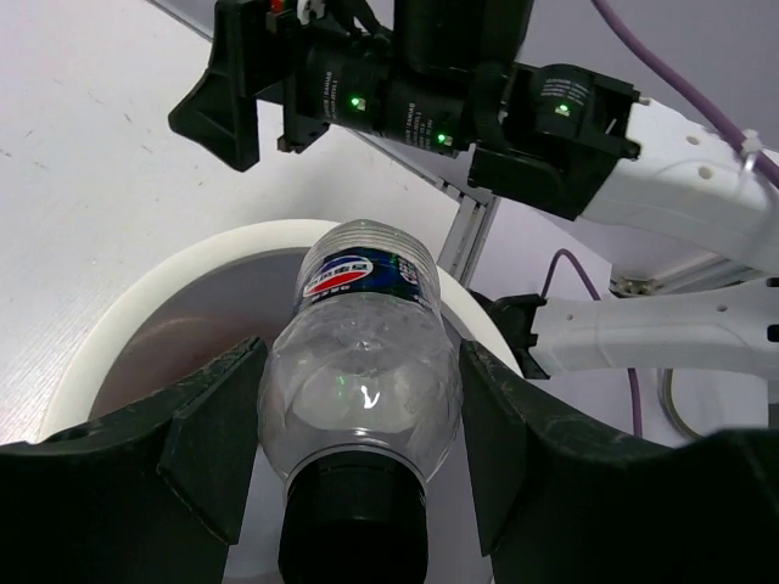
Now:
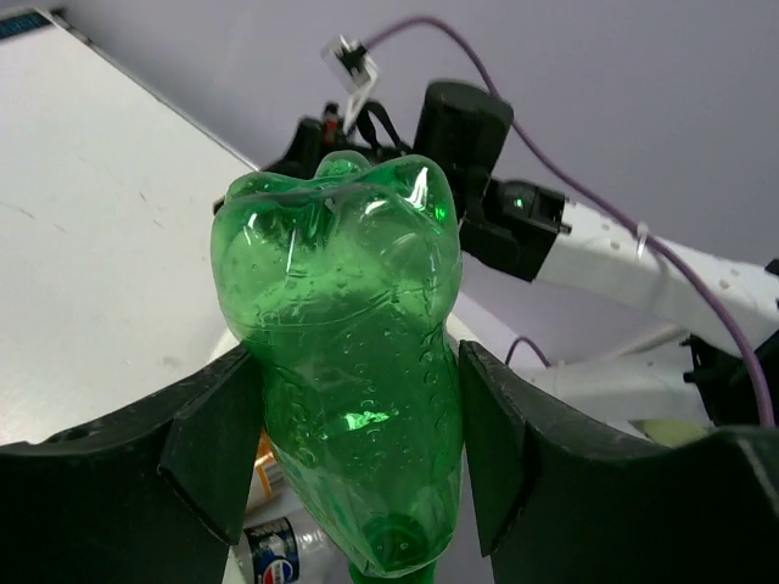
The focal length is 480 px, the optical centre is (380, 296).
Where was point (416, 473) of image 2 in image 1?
moved
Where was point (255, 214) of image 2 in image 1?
moved
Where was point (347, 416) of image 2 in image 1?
moved
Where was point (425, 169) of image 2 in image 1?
moved
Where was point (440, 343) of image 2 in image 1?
moved
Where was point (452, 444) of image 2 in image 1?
moved
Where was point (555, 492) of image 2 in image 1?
on the gripper
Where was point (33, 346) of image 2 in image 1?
[26, 296]
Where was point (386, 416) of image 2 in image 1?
moved
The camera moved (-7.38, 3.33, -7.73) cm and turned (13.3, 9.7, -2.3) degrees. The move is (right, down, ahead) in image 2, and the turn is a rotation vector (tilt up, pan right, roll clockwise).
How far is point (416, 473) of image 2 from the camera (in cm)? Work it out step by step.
Same point in image 1: it moved, so can't triangulate
Depth ≈ 12.9 cm
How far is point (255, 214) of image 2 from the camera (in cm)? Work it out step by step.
Same point in image 1: it moved, so can't triangulate
Depth ≈ 11.5 cm
